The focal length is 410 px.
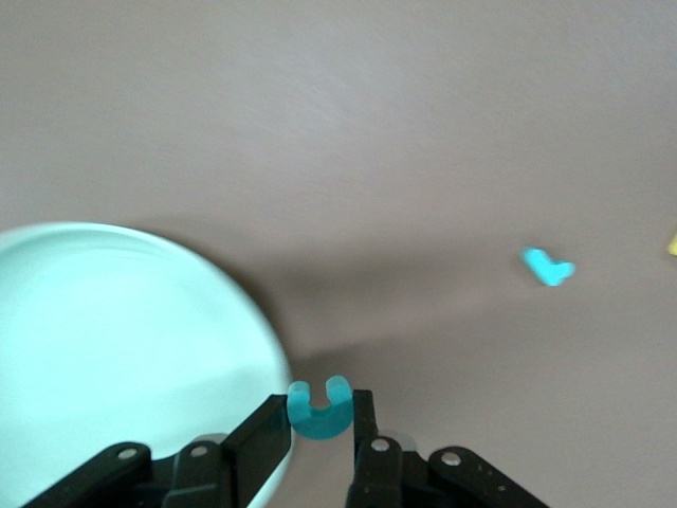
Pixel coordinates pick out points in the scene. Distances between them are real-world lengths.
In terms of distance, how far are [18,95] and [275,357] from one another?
189 mm

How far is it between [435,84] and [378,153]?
0.05 meters

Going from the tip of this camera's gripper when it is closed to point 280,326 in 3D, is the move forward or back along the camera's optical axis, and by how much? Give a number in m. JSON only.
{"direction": "forward", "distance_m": 0.069}

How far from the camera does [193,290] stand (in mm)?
221

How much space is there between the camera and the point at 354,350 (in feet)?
0.78

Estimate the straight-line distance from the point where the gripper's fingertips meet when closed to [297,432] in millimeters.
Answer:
20

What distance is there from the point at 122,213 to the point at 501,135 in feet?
0.69

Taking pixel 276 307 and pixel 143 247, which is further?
pixel 276 307

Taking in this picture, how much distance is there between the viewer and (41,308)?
0.22 metres

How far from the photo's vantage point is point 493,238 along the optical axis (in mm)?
228

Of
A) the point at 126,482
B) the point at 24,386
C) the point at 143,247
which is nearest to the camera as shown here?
the point at 126,482

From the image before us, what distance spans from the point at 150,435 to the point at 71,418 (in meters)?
0.05

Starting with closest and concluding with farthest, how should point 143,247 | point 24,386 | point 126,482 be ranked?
point 126,482 < point 143,247 < point 24,386

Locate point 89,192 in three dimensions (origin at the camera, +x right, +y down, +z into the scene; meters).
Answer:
(-0.136, -0.036, 0.219)

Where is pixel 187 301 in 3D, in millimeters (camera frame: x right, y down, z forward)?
(-84, 23, 223)

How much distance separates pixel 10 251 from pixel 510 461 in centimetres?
30.5

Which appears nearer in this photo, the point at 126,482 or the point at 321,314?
the point at 126,482

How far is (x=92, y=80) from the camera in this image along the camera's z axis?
0.686ft

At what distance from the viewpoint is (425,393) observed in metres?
0.24

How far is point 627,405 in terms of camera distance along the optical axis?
9.72 inches

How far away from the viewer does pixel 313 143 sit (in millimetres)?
217

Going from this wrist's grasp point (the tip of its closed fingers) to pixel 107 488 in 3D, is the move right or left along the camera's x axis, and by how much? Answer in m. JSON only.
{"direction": "left", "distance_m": 0.046}

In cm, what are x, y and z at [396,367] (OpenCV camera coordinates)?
(3.2, 6.4, 23.9)

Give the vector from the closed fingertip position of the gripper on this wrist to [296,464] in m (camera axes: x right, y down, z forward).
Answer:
(-0.017, 0.063, 0.084)

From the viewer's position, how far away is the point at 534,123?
0.713ft

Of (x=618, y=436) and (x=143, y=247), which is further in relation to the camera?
(x=618, y=436)

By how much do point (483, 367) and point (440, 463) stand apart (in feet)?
0.48
